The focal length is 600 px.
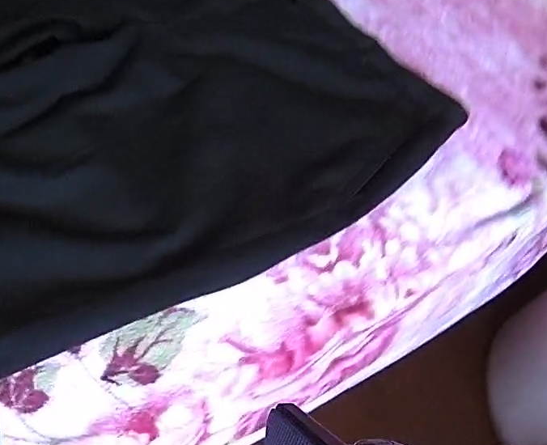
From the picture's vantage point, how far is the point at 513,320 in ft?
3.609

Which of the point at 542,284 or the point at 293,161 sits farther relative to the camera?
the point at 542,284

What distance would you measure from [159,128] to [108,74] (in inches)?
2.49

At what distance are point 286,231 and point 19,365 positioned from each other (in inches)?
8.56

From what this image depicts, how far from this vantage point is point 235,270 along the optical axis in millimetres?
432

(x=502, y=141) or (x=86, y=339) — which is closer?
(x=86, y=339)

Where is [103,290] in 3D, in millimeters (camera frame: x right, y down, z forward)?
(-111, 45, 389)

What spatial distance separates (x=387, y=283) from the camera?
1.613 ft

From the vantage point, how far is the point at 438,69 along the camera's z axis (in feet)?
2.191

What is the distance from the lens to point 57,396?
0.350 m

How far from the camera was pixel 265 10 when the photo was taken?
1.952ft

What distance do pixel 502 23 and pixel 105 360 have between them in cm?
70.3

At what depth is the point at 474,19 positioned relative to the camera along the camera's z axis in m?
0.762

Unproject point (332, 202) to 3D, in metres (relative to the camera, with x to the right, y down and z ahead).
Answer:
(0.048, -0.016, 0.493)

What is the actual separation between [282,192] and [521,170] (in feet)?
1.003

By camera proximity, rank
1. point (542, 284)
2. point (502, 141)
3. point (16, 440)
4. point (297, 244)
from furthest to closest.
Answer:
point (542, 284) > point (502, 141) > point (297, 244) > point (16, 440)

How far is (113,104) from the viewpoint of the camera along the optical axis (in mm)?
461

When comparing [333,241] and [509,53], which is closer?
[333,241]

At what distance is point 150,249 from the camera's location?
0.415 m

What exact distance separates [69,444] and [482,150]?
48.9 cm

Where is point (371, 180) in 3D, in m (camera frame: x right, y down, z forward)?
(0.085, -0.036, 0.520)

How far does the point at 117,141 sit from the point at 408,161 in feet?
0.847

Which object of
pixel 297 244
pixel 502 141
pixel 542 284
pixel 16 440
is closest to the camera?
pixel 16 440
